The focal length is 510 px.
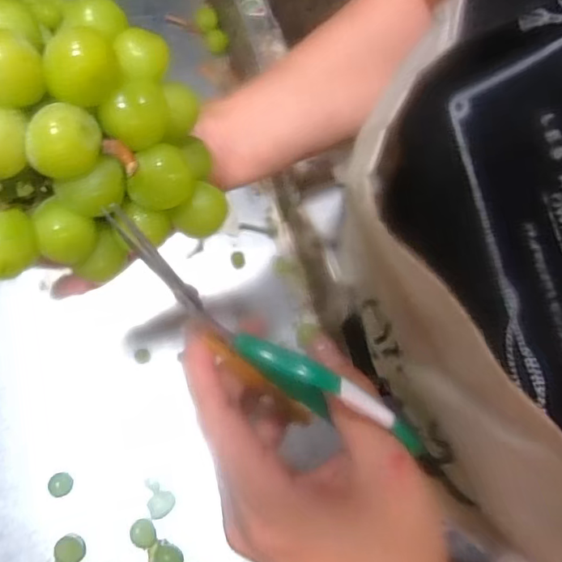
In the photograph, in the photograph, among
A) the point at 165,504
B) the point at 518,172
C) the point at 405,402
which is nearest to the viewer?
the point at 518,172

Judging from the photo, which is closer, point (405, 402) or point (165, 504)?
point (405, 402)

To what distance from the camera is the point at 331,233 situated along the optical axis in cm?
43.3

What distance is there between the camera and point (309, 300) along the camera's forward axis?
1.671 ft

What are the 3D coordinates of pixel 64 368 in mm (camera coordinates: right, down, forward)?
(-208, 82, 467)

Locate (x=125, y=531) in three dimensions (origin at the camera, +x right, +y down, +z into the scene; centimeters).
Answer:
(-13.4, 20.6, 43.1)

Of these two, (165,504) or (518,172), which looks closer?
(518,172)

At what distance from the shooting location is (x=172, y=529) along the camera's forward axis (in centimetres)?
44.0

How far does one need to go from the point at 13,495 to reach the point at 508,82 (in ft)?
1.527

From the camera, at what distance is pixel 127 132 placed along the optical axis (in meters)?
0.192

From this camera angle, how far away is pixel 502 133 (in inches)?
8.17

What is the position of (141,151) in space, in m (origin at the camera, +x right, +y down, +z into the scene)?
(-0.058, -0.053, 0.197)

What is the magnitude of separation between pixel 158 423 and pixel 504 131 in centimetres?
37.7

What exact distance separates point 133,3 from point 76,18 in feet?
0.312

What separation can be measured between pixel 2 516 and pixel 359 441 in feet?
1.205

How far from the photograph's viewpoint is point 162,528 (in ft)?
1.438

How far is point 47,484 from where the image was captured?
42.7 centimetres

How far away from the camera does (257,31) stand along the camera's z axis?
485 millimetres

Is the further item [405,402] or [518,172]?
[405,402]

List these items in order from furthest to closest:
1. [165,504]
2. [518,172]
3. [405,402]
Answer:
[165,504]
[405,402]
[518,172]

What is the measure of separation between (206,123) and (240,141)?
0.023 metres

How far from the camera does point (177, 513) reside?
44.3 centimetres

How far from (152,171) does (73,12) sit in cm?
43.6
